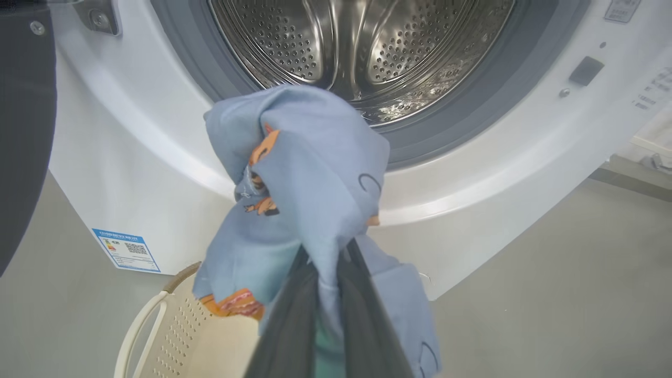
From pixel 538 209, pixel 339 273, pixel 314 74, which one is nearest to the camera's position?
pixel 339 273

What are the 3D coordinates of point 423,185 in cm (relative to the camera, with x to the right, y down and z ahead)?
(10.4, 0.2, 30.8)

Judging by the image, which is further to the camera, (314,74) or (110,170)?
(314,74)

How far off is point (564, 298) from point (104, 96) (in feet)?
3.09

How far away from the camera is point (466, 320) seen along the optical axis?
0.52m

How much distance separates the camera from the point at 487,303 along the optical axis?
1.832 feet

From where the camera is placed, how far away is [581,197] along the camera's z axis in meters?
1.02

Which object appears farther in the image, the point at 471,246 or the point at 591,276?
the point at 591,276

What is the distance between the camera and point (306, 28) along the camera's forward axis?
46.6 centimetres

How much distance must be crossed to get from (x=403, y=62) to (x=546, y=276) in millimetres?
659

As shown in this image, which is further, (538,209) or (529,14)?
(538,209)

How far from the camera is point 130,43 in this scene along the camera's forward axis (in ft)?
0.62

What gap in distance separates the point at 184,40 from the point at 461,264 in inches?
18.00

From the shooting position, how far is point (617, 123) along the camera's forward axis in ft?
0.77

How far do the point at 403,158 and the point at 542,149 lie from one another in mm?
142

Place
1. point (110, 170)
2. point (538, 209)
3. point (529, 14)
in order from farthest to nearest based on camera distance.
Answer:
point (538, 209) → point (110, 170) → point (529, 14)

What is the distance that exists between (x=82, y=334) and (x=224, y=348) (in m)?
0.20

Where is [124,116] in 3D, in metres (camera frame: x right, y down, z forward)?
(-0.186, -0.060, 0.220)

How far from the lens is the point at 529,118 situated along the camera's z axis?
24.8 centimetres

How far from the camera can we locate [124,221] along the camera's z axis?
0.31 m

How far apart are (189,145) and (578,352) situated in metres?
0.82

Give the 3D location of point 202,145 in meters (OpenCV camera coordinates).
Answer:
(-0.133, -0.039, 0.255)

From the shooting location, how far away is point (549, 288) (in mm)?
639
